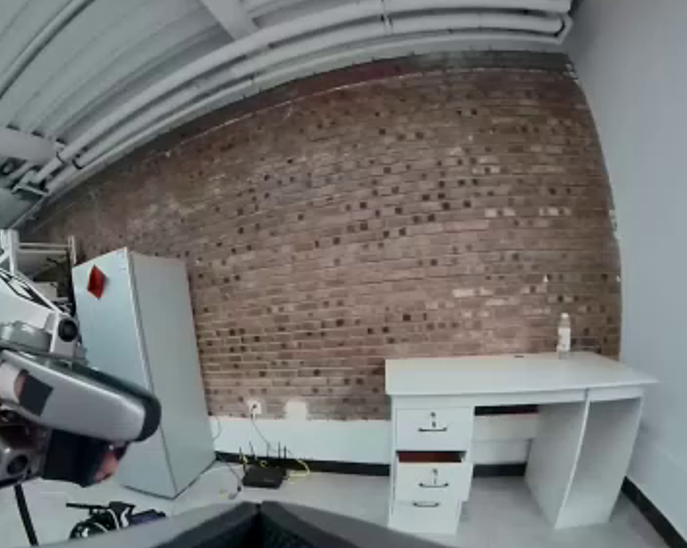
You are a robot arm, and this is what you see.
Query: In terms of distance to the camera, which is greater: the point at (382, 133) or the desk seen at (518, 377)?
Result: point at (382, 133)
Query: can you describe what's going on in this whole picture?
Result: it's a wide, fisheye-looking view of a room with a brick wall, a desk with drawers and a tall cabinet or fridge. there's a bottle on the desk, a router-like box with cables on the floor, and pipes along the ceiling. part of a robot shows up on the left side.
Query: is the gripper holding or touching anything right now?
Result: it doesn't look like it's holding or touching anything.
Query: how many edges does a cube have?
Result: a cube has 12 edges.
Query: Range to the point at (331, 453)? In meters, please.
Result: 1.66
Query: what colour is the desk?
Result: it's white.
